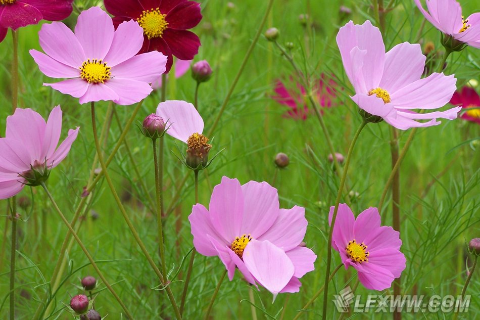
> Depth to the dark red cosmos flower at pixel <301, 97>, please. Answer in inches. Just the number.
32.7
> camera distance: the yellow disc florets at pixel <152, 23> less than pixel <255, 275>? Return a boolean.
False
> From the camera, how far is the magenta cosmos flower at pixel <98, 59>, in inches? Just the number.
19.1
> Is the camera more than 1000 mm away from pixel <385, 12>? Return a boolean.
False
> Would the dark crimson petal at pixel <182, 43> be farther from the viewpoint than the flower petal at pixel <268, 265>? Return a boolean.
True
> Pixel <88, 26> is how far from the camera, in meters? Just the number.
0.478
